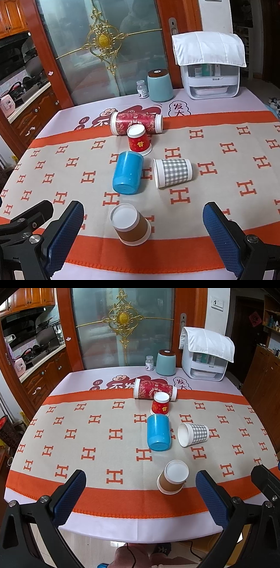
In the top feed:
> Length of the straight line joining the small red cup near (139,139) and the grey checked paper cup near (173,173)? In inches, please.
approx. 6.7 inches
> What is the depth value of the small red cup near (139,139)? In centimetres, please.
approx. 52.1 centimetres
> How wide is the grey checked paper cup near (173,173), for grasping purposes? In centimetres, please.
approx. 6.8 centimetres
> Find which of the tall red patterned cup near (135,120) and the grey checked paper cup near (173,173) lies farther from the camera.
the tall red patterned cup
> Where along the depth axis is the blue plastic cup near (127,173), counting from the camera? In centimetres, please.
approx. 43.9 centimetres
